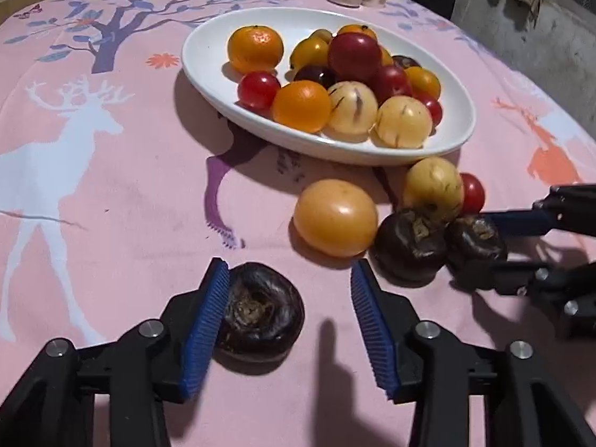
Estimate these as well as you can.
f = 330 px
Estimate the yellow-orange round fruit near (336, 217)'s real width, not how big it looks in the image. The yellow-orange round fruit near (336, 217) is roughly 4.3 cm across.
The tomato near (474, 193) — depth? From where the picture was taken, the tomato near (474, 193) is about 18.9 cm away.
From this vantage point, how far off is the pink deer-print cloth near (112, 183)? The distance between the lens and the pink deer-print cloth near (112, 183) is 17.5 cm.
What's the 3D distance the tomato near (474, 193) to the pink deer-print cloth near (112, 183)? The tomato near (474, 193) and the pink deer-print cloth near (112, 183) sit about 22.8 cm from each other.
